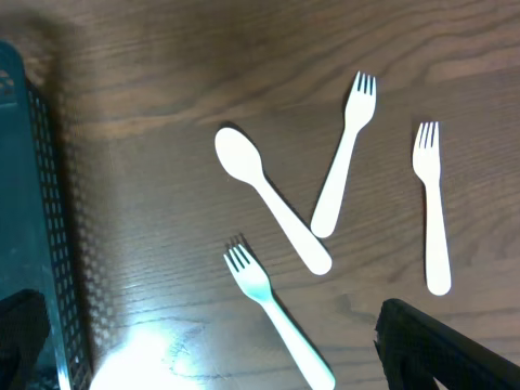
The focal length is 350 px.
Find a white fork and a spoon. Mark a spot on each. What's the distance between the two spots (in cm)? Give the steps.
White fork: at (360, 107), depth ≈ 32.3 cm
Spoon: at (237, 152), depth ≈ 31.6 cm
Difference across the image ≈ 12.1 cm
Depth difference = 32.3 - 31.6 = 0.7 cm
Total distance = √(difference across the image² + depth difference²) = √(12.1² + 0.7²) = 12.1 cm
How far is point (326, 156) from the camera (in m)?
0.327
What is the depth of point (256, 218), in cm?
32.3
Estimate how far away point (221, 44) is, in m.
0.326
